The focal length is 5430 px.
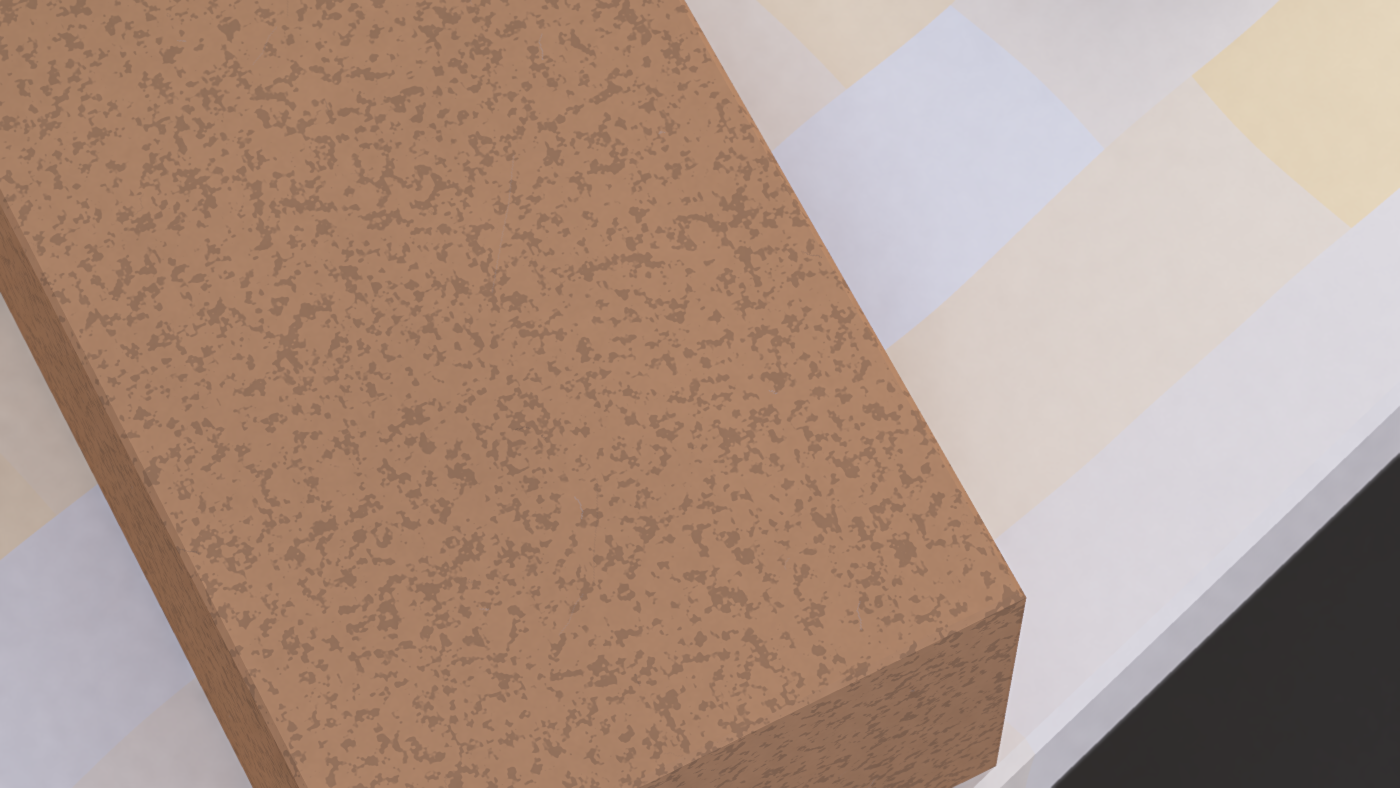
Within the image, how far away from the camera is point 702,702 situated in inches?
24.36

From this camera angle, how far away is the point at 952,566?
24.61 inches

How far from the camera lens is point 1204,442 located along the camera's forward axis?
70.0 cm

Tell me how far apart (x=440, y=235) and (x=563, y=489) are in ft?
0.12

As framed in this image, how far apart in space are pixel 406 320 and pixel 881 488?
0.06 meters

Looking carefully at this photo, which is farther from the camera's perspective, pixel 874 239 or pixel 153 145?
pixel 874 239

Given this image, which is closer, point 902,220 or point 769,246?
point 769,246

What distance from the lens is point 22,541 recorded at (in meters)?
0.69

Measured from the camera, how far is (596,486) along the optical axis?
2.062 feet

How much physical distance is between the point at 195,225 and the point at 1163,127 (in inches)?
5.65

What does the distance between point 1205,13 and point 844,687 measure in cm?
14.2

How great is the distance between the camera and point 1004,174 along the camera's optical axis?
71.4 centimetres

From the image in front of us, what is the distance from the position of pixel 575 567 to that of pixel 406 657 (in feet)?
0.07

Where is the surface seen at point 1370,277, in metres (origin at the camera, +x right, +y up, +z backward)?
(0.087, 0.015, -0.709)

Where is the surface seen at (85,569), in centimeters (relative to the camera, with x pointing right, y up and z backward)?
(-7.8, -2.2, -69.3)

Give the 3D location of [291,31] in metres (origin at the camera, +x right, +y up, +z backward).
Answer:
(-0.049, 0.043, -0.650)

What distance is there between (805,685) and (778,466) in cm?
2.7

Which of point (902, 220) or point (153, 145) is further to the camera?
point (902, 220)

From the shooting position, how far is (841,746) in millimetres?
641

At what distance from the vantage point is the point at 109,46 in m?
0.65

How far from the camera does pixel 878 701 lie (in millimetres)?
632
